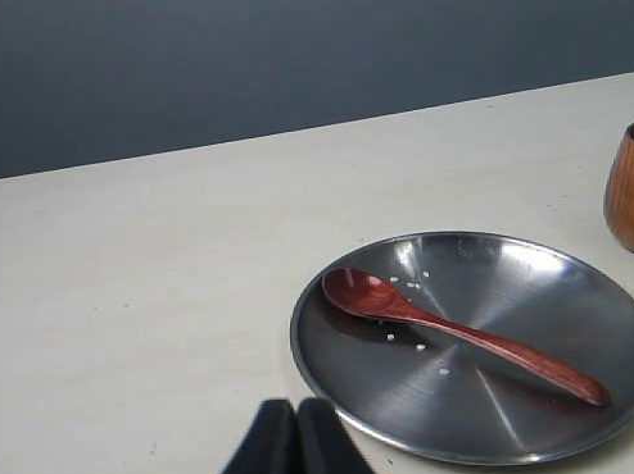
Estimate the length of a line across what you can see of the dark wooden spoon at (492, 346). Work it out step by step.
Actual size ≈ 17.4 cm
Edge pixels: (324, 279), (607, 392)
Size in the image = √((607 - 324)² + (392 - 279)²) = 305 px
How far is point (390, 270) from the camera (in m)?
0.433
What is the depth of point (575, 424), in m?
0.314
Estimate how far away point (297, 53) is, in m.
0.914
